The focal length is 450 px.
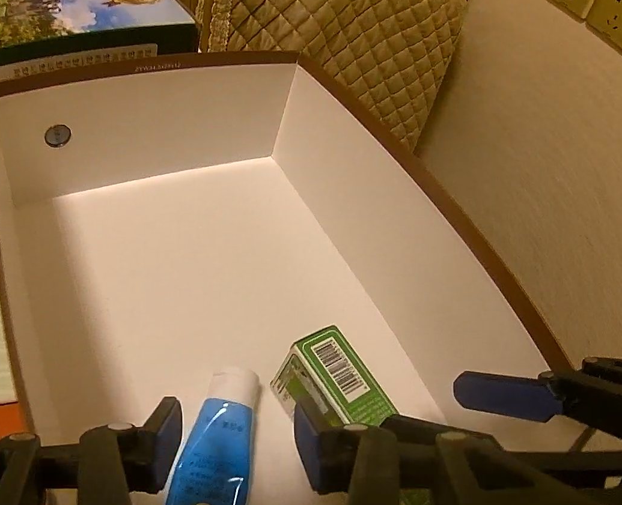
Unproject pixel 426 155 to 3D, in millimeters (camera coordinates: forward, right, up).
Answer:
(860, 232, 194)

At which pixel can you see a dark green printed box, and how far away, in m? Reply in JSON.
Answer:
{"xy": [71, 26], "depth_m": 0.278}

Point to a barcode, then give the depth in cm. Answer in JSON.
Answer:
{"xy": [336, 380], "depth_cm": 23.0}

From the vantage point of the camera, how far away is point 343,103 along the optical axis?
0.32 metres

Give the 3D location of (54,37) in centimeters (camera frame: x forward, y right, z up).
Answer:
(26.4, -17.9, 16.6)

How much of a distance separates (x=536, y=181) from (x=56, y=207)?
670 mm

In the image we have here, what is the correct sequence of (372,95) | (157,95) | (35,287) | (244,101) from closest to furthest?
(35,287) < (157,95) < (244,101) < (372,95)

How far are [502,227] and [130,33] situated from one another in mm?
653

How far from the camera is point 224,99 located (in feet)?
1.13

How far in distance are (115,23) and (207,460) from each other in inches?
12.48

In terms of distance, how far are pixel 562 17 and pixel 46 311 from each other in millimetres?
751

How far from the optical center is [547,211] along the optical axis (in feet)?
2.14

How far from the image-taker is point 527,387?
17.5 centimetres

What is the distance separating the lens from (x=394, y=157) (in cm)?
29.5

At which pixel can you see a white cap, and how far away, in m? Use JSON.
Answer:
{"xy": [235, 385], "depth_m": 0.242}

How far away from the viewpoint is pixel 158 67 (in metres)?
0.29

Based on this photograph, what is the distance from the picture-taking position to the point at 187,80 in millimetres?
310

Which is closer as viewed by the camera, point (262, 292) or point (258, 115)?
point (262, 292)

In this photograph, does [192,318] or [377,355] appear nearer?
[192,318]

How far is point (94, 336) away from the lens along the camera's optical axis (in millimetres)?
258
